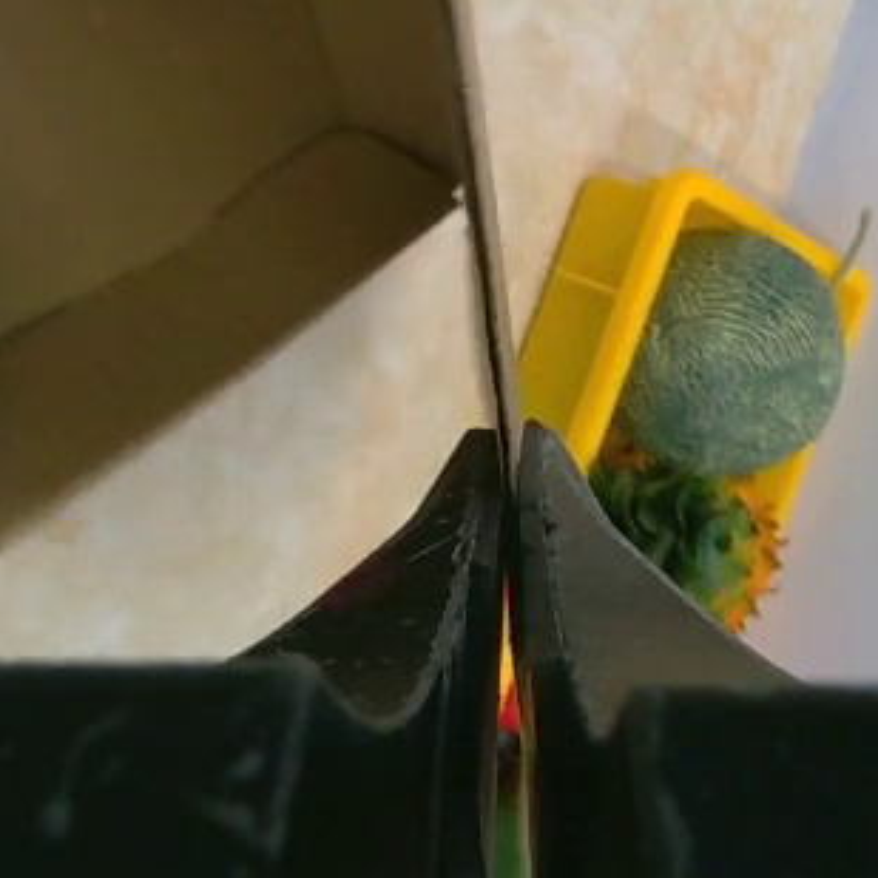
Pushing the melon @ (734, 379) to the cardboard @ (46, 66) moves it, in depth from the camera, closer
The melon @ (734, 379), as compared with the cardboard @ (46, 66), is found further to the right in the image.
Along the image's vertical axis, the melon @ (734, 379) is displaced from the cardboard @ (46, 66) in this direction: down.
